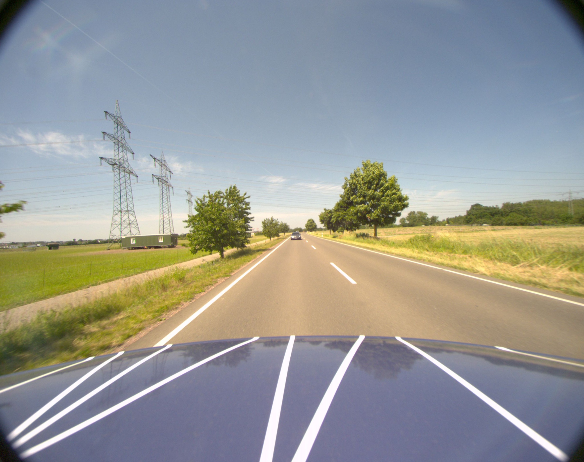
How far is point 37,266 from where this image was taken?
21.9m

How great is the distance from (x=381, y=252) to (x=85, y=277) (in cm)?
2081

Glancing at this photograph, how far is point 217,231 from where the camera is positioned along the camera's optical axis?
12830mm

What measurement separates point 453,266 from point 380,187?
1610 centimetres

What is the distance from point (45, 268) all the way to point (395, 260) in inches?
1233

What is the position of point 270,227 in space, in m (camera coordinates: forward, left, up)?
(44.78, 4.98, 1.31)

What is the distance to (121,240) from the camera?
201ft

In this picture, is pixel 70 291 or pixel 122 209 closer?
pixel 70 291

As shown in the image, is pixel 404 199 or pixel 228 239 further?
pixel 404 199

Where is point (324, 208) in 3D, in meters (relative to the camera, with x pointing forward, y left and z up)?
(39.70, -6.04, 4.80)

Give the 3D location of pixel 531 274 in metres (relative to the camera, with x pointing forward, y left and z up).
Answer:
(6.50, -7.55, -1.30)

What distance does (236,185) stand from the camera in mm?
15887

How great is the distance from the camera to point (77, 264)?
76.3 feet

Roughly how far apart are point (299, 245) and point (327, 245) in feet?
11.1

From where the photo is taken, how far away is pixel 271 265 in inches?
403

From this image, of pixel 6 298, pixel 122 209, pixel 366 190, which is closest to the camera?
pixel 6 298

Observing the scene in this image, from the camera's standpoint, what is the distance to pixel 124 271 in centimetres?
1664

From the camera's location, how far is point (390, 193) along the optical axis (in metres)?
21.4

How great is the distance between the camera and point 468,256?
9.51 m

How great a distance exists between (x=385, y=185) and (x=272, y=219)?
95.0 ft

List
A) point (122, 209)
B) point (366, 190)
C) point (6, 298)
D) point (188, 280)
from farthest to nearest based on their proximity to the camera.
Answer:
point (122, 209) → point (366, 190) → point (6, 298) → point (188, 280)

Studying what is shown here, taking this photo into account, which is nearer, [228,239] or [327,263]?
[327,263]

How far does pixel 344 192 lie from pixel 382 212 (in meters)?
5.48
